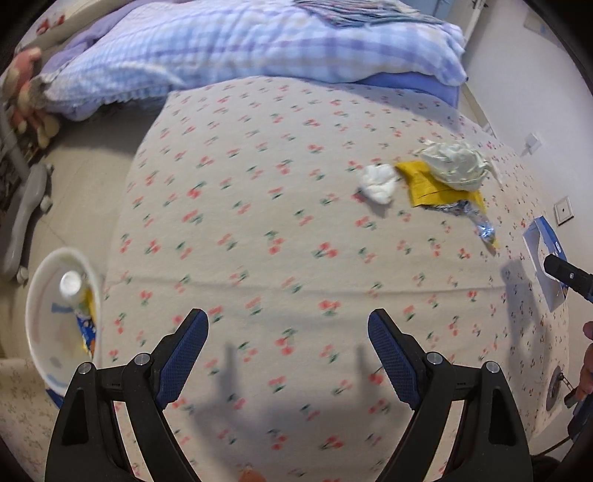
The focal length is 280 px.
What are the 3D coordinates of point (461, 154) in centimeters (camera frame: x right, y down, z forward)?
(15.8, -8.9, 15.4)

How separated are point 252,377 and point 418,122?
0.363 m

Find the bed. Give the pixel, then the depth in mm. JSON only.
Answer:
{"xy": [259, 222], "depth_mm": 186}

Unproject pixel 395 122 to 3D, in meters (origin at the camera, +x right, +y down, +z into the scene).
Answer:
(0.141, -0.172, 0.248)

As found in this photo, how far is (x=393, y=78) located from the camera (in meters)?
0.255

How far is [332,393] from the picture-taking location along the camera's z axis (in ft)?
0.461

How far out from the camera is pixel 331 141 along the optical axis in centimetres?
22.4

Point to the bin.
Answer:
(41,308)

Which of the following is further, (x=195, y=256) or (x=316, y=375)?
(x=195, y=256)

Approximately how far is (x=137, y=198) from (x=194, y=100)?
17.8 cm

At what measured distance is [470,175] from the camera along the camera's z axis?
0.164 meters

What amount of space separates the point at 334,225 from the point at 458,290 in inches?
5.36

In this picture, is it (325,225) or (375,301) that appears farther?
(325,225)

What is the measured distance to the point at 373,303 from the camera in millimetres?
166

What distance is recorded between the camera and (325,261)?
0.176 m

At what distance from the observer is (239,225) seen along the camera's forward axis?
7.25 inches

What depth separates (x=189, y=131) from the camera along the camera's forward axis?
0.232 m

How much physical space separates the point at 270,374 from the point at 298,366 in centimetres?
2.0

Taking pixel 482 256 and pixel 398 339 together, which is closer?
pixel 398 339
